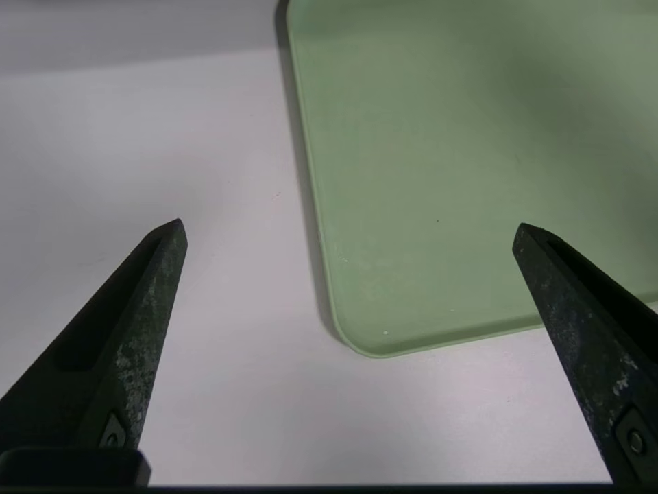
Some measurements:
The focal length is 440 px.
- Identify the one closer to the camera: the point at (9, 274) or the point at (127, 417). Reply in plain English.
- The point at (127, 417) is nearer the lens.
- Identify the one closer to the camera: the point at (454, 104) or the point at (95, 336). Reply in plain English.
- The point at (95, 336) is nearer the lens.
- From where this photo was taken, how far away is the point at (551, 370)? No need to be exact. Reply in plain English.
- It's roughly 33 cm from the lens.
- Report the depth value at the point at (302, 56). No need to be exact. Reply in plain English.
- About 31 cm.
